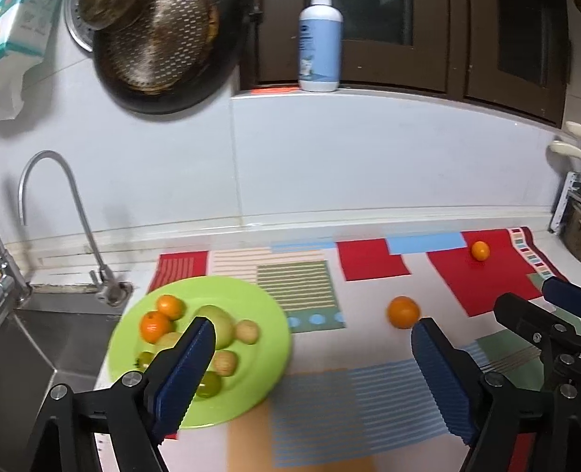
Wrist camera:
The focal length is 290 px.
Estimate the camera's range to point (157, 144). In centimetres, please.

It's roughly 38.0cm from the lens.

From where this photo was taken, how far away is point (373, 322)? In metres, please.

0.331m or so.

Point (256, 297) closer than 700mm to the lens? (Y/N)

Y

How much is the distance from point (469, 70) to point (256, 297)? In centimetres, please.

About 54.2cm apart.

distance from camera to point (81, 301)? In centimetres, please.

About 39.0cm from the camera.

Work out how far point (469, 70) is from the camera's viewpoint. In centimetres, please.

Somewhere near 39.7cm.

